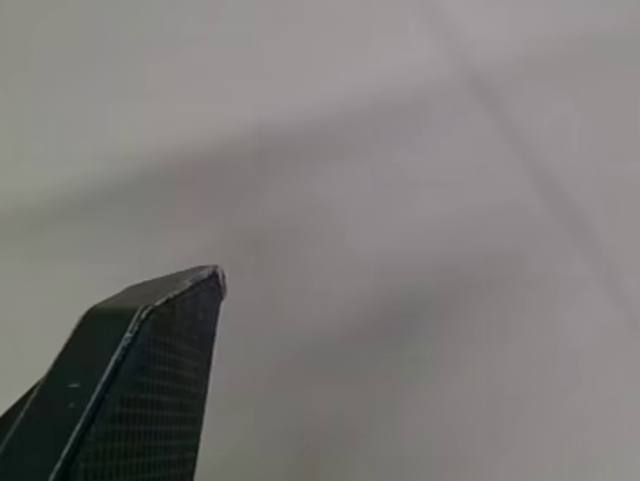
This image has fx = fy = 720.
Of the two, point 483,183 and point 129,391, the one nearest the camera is point 129,391.
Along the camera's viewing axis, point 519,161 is 30.8 centimetres out.
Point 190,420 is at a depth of 8.8 centimetres.
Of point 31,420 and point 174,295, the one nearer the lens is point 31,420.
